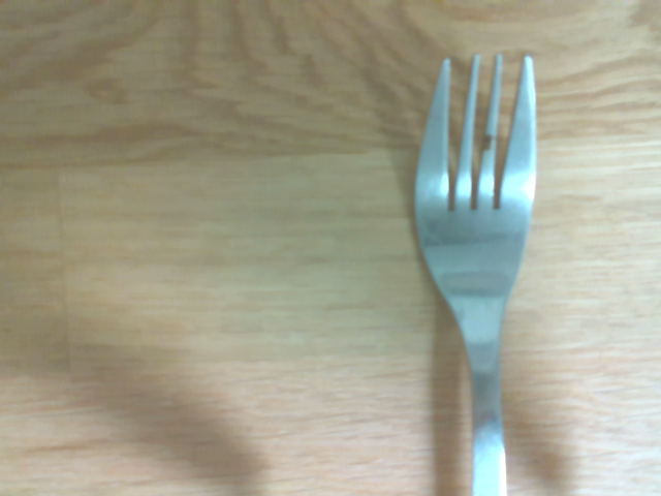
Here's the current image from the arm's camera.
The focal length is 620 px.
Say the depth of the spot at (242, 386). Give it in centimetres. Roughly 15.5 cm.
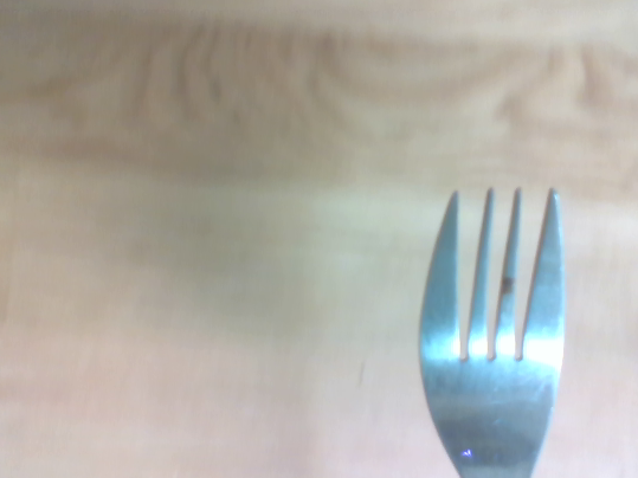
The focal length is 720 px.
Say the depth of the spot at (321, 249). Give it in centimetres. Roughly 21.6 cm.
